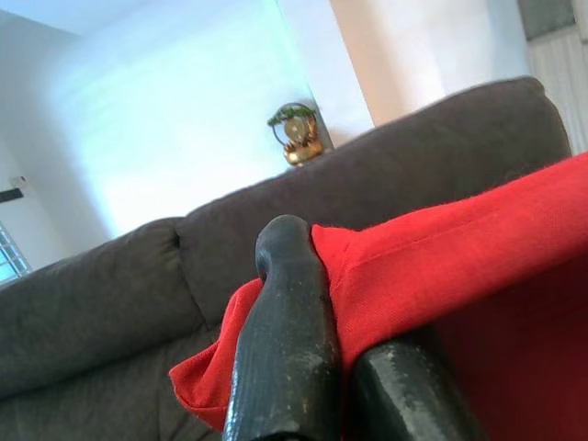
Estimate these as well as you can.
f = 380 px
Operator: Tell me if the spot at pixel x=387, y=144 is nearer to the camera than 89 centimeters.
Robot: yep
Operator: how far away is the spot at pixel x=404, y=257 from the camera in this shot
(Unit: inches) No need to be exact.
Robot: Looks like 2 inches.
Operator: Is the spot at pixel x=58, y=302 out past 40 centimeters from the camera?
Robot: yep
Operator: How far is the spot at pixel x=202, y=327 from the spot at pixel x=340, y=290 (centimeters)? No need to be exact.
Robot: Looks like 69 centimeters.
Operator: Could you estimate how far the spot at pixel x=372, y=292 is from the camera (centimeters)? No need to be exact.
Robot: Approximately 6 centimeters.
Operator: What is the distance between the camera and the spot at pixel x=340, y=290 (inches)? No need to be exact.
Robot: Maybe 2 inches.
